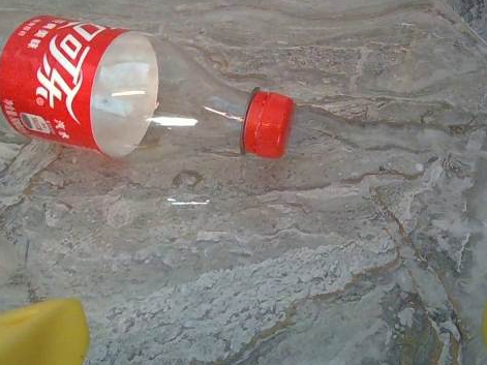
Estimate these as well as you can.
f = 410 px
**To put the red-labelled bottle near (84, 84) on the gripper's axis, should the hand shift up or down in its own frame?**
Go up.

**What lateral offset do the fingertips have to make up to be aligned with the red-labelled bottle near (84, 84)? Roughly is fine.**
Maybe 83 mm to the left.

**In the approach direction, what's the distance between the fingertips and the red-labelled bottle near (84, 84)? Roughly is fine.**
Close to 97 mm.

